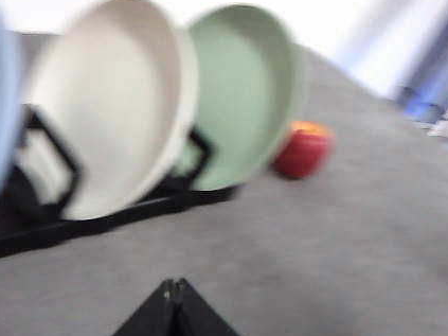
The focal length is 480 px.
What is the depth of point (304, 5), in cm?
101.2
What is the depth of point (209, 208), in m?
0.541
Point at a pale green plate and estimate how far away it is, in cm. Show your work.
Pixel: (249, 58)
Edges: (244, 5), (249, 176)
Apparent span = sqrt((249 - 244)^2 + (176 - 5)^2) = 171 px
Physical span: about 18.4 cm
Depth = focal length * physical span / apparent span = 480 * 18.4 / 171 = 51.6 cm
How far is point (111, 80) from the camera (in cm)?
45.5
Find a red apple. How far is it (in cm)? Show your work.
Pixel: (306, 149)
Edges: (292, 177), (316, 123)
Apparent span = sqrt((316 - 292)^2 + (177 - 123)^2) = 59 px
Physical span: about 7.7 cm
Depth = focal length * physical span / apparent span = 480 * 7.7 / 59 = 62.6 cm
